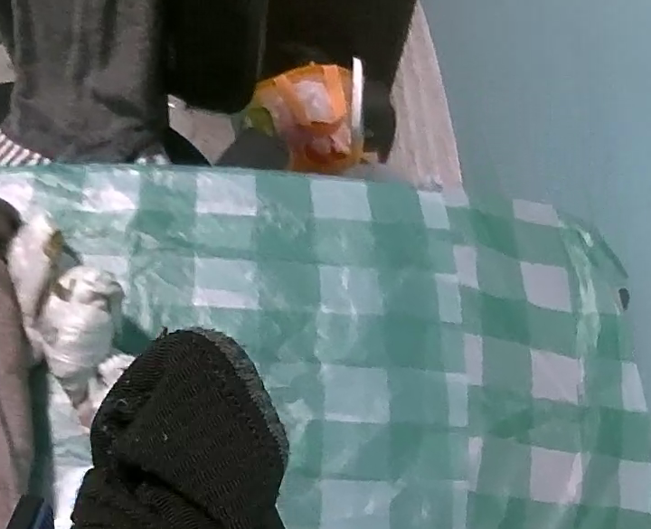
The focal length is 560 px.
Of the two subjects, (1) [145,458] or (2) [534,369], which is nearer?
(1) [145,458]

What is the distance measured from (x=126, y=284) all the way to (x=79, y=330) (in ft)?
0.21

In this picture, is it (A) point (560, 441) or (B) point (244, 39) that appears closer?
(A) point (560, 441)

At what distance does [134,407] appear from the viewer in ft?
0.33

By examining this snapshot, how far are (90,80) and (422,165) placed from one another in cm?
56.8

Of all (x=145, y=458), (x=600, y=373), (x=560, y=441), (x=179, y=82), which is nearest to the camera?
(x=145, y=458)

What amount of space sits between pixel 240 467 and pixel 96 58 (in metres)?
0.57

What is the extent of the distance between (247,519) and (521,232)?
1.034 ft

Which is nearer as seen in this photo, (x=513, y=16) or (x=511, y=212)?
(x=511, y=212)

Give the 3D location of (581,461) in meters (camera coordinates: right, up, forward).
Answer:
(0.158, -0.102, 0.292)

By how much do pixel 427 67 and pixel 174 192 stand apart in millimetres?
734

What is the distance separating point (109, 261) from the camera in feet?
0.98

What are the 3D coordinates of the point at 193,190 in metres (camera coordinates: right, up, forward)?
(-0.078, 0.046, 0.332)

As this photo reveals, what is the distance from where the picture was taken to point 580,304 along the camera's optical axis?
0.34 metres

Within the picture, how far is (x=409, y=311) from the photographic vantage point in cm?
31.7

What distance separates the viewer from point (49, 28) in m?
0.54

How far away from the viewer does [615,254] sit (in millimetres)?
377

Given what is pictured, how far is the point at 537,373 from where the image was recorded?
31.4 centimetres

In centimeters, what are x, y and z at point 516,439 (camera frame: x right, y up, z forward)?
(11.2, -8.9, 29.2)

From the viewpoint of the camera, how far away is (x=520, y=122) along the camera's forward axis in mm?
592

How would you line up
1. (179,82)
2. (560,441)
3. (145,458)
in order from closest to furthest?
1. (145,458)
2. (560,441)
3. (179,82)

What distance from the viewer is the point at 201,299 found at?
11.72 inches

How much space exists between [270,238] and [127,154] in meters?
0.32
